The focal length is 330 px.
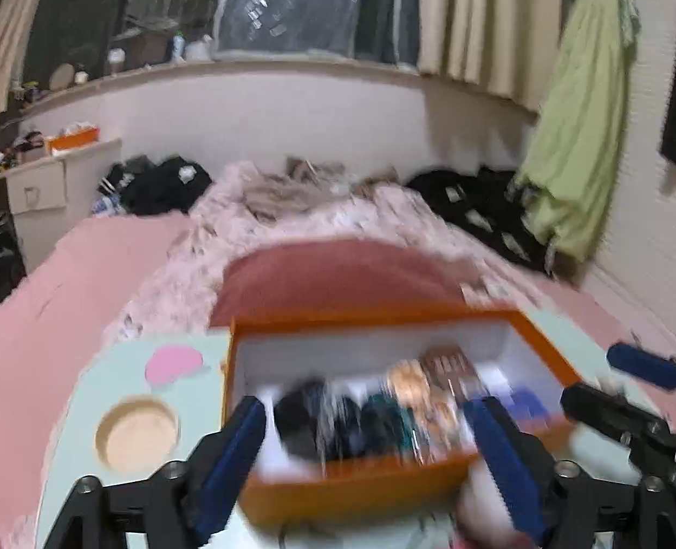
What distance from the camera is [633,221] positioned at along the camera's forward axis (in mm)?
721

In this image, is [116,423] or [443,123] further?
[443,123]

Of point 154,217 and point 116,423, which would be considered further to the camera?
point 154,217

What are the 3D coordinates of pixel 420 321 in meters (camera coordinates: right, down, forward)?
(0.066, 0.037, 0.260)

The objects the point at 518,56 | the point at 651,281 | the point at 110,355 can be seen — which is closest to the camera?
the point at 110,355

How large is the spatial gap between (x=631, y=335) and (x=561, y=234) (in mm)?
389

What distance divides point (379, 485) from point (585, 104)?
1.158 metres

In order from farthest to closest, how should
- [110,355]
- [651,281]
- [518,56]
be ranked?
[518,56]
[651,281]
[110,355]

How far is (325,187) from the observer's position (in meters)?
1.140

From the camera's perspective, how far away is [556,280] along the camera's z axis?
0.956m

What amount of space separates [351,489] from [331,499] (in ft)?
0.047

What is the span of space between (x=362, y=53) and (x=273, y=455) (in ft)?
4.528

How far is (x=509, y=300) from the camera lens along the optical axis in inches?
27.82

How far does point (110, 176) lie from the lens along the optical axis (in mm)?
1057

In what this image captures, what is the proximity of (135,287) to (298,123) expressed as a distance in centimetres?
86.4

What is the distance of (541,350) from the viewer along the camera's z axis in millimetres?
240

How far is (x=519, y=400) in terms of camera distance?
23.3cm

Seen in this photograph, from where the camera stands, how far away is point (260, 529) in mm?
150

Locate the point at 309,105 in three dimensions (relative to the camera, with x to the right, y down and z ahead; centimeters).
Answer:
(-11.8, -64.9, 116.7)

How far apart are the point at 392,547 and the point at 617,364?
180 millimetres

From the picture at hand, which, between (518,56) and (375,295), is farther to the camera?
(518,56)

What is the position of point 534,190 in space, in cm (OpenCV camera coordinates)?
(70.9, -33.1, 105.5)

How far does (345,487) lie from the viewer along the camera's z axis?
0.439ft
